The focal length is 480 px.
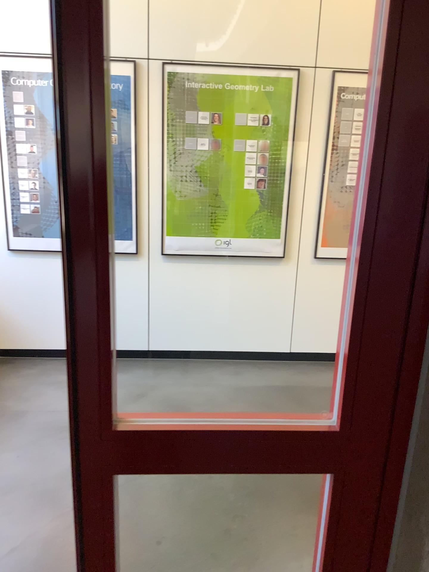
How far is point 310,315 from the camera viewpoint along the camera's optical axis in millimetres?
3703

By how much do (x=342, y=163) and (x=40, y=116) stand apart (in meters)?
2.10

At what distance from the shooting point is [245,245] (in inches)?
137

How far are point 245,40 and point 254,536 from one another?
2913 mm

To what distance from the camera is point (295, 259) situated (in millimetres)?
3562

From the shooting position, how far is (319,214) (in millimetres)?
3484

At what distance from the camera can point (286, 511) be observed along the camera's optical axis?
217 cm

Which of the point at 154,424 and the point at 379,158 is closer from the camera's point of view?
the point at 379,158

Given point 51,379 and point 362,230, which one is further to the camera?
point 51,379

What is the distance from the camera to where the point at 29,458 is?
8.06 feet

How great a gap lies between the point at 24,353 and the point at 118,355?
2.43ft

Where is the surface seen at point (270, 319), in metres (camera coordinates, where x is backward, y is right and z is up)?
(-3.69, 0.44, -0.31)

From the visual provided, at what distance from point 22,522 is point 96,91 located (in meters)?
1.99

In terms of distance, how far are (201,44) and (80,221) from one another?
282 cm

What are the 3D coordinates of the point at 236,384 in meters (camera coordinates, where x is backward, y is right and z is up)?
(-3.38, 0.17, -0.74)

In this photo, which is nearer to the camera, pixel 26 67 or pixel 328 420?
pixel 328 420

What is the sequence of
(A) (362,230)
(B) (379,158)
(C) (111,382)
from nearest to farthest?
(B) (379,158), (A) (362,230), (C) (111,382)

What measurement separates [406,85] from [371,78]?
56mm

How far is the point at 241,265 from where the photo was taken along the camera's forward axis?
356cm

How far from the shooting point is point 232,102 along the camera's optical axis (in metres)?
3.24

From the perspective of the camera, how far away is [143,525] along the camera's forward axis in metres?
2.05

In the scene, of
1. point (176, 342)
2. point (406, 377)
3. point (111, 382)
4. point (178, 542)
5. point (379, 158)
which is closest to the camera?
point (379, 158)

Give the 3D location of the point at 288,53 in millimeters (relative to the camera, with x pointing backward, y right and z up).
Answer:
(-3189, 501, 1518)
